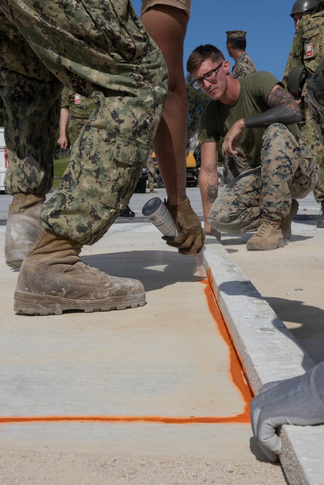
> What's the camera's distance to the black-framed eyeglasses near x=206, y=77, in metres?
3.45 m
> Looking at this photo, would you say the green combat helmet near x=296, y=80 is nearer to the camera than the tan combat boot near x=69, y=282? (yes/no)
no
> Find the distance between the spray paint can near x=160, y=217 and the camera. Answer in metres.
2.38 m
> From the camera, how far is the surface at x=82, y=213, in metres?
2.10 m
> Given 3 m, is the surface at x=222, y=368 nearer the camera than that? (yes/no)
yes
> What depth would a depth sensor at the camera report for the surface at x=60, y=28, in metres?
2.04 m
